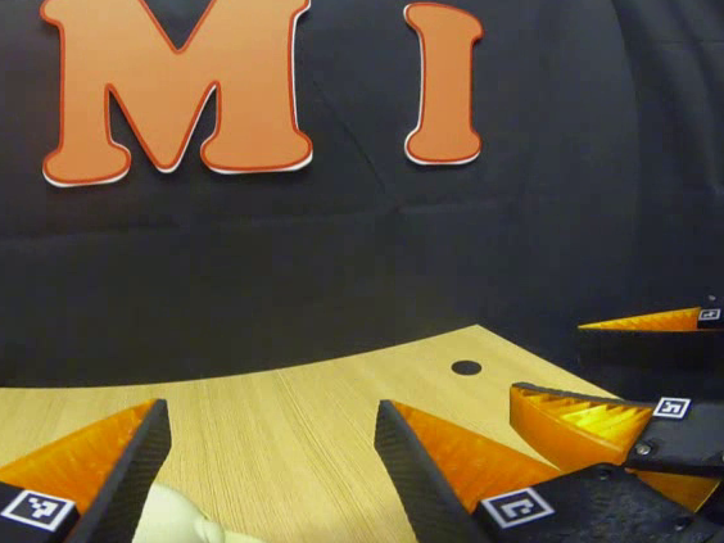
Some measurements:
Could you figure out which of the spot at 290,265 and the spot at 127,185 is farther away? The spot at 290,265 is further.
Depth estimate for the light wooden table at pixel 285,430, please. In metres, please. That's 0.59 metres.
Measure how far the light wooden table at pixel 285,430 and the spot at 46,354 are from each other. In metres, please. roughly 0.42 metres
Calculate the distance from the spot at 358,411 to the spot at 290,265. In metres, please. Roughly 0.29 metres.
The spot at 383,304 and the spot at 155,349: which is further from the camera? Farther: the spot at 383,304
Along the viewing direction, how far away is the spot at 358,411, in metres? 0.64 metres from the camera.
